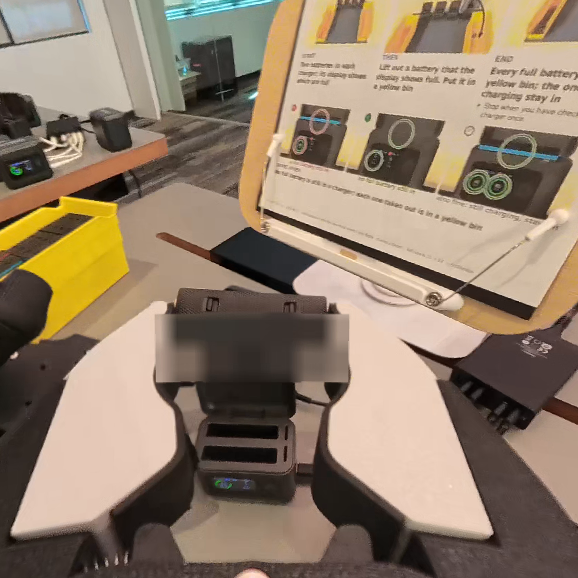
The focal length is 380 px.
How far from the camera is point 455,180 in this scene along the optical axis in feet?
1.024

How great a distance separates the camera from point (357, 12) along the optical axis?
0.357 meters

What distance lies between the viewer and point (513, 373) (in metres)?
0.347

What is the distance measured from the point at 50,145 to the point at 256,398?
724 mm

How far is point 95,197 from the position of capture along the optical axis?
80.4 centimetres

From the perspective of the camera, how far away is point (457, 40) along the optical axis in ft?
1.014

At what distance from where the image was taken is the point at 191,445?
1.052 feet

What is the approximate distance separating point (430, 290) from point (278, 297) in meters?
0.199

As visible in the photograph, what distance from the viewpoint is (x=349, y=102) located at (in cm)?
36.5

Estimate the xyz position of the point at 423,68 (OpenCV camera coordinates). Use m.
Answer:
(0.099, -0.165, 0.324)

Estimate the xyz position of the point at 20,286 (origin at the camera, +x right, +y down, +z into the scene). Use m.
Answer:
(-0.142, 0.000, 0.187)

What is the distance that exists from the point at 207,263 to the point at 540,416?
431 millimetres

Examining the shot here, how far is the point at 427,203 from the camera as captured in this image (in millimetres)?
324

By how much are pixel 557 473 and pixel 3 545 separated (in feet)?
1.206

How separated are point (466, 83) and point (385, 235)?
0.384ft

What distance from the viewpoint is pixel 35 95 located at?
340.2 cm

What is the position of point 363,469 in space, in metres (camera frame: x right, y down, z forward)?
(0.013, 0.034, 0.068)
